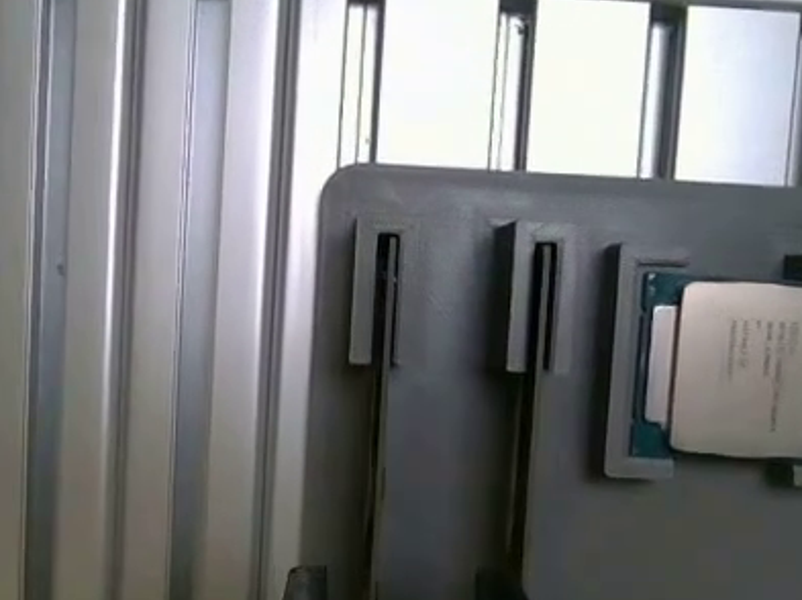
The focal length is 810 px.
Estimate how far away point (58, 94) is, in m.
0.214
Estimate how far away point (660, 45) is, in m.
0.213
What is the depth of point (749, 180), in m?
0.212
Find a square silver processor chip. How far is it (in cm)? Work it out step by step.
Pixel: (754, 347)
Edge pixels: (745, 455), (759, 284)
Span in pixels = √((759 - 745)² + (455 - 284)²) = 172 px
Actual span ≈ 4.2 cm
Distance from the camera = focal length × actual span / span in pixels = 810 × 4.2 / 172 = 19.8 cm
